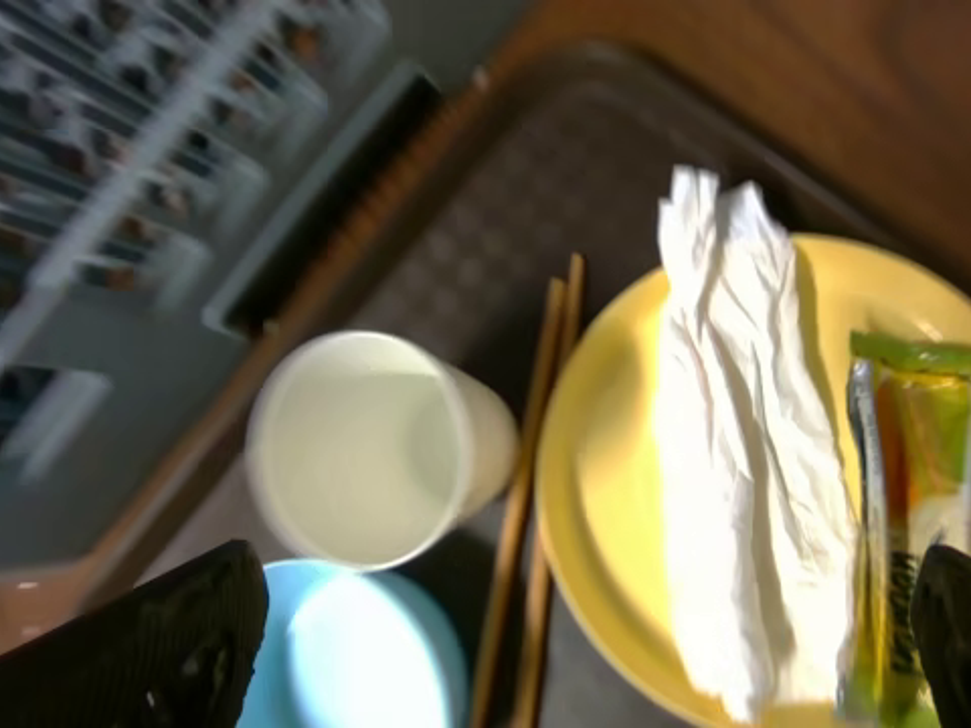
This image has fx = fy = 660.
> Would you need to slide right to line up with the wooden chopstick @ (543, 365)?
nope
> Would you need to slide right to line up with the yellow plate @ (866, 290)?
yep
> how much further does the gripper need to advance to be level with the wooden chopstick @ (543, 365)
I need it in m. Just the number.
0.186
